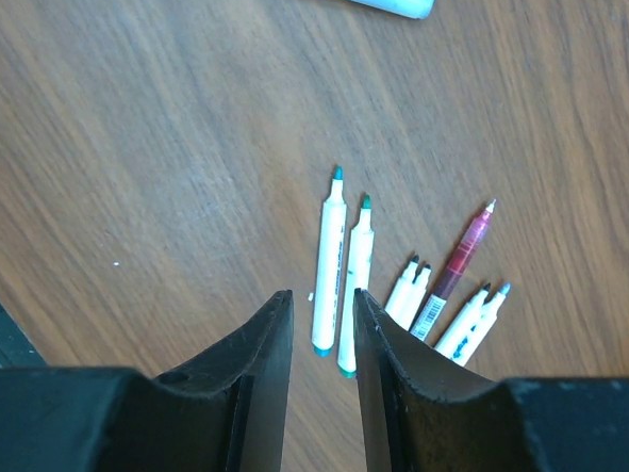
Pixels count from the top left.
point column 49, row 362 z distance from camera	250mm.
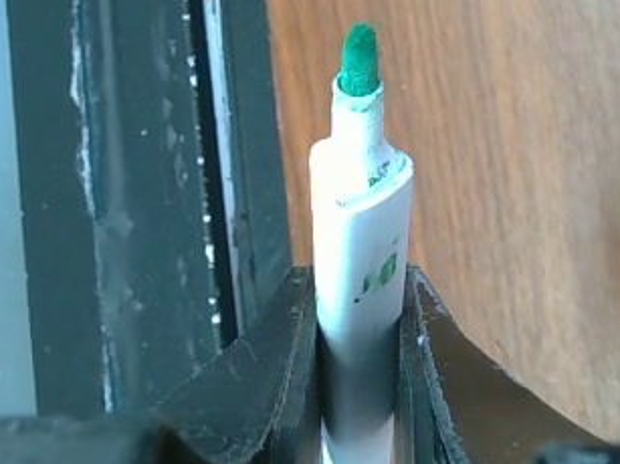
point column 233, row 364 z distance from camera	99mm.
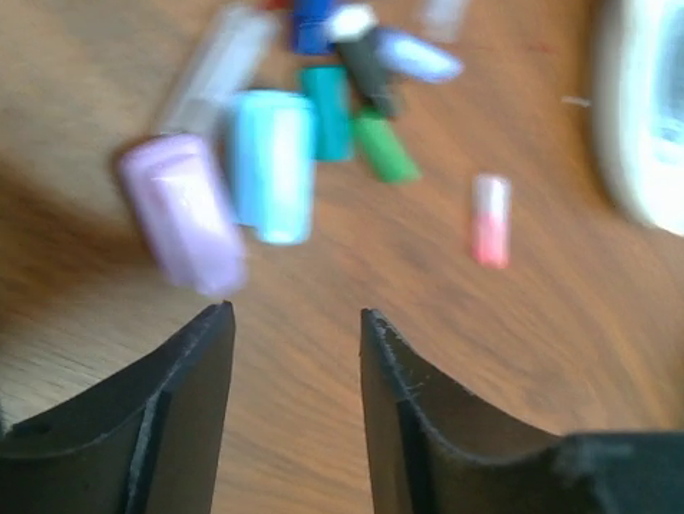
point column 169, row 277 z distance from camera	161mm.
